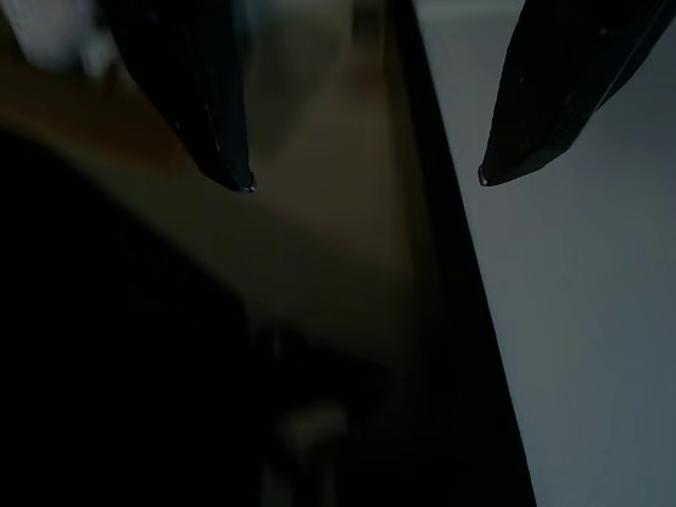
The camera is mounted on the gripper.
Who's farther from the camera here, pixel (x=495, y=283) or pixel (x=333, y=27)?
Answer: pixel (x=333, y=27)
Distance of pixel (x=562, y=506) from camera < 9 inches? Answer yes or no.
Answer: No.
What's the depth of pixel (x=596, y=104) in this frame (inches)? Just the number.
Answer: 3.0
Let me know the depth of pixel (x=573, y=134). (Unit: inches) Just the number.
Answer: 3.2
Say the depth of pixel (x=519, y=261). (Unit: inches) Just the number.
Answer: 15.8
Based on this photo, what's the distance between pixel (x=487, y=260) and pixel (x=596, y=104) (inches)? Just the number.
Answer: 13.3
